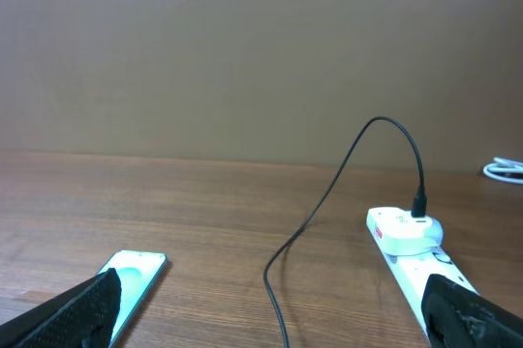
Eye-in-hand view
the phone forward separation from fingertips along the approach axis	21.2 centimetres
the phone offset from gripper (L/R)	15.6 centimetres left
